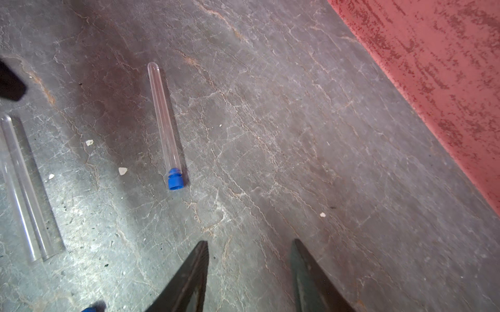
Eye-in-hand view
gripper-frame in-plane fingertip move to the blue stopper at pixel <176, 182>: 7.7cm left; 2.2cm down
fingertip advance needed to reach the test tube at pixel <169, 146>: 12.9cm
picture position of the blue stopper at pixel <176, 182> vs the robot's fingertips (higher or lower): higher
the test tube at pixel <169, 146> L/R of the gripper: left
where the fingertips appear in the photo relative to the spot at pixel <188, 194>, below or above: below
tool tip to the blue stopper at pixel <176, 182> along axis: 9.1cm
